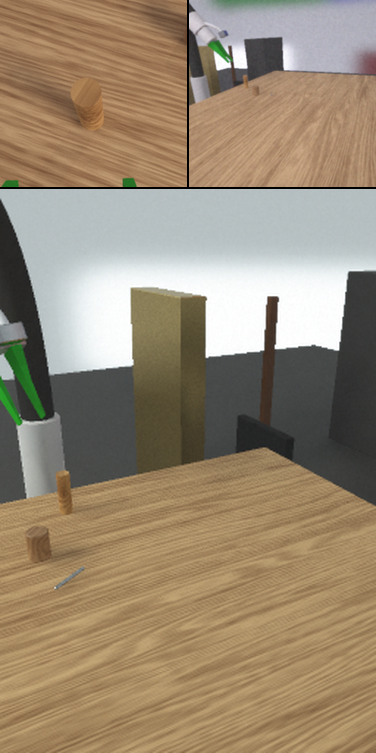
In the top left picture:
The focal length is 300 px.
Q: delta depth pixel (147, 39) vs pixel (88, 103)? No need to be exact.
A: Approximately 8 centimetres.
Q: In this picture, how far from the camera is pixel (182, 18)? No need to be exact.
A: Approximately 27 centimetres.
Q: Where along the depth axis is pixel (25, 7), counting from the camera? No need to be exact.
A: Approximately 28 centimetres.
